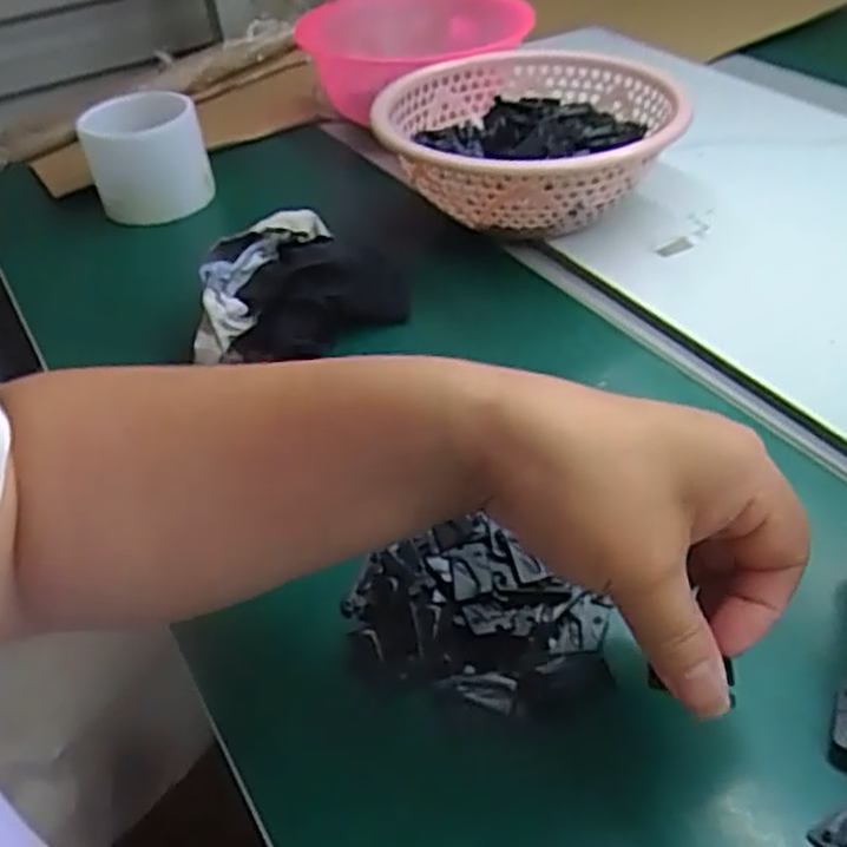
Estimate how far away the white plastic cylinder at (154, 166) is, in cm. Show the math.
Endpoints: (128, 94), (163, 224)
Physical size ≈ 10.7 cm
Size in the image = √((163 − 128)² + (224 − 94)²) = 135 px
Focal length ≈ 860 px
Distance = focal length × physical size ÷ size in the image = 860 × 10.7 ÷ 135 = 68.2 cm
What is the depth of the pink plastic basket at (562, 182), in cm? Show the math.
Endpoints: (370, 121), (691, 121)
Physical size ≈ 22.4 cm
Size in the image = 691 − 370 = 321 px
Distance = focal length × physical size ÷ size in the image = 860 × 22.4 ÷ 321 = 60.0 cm
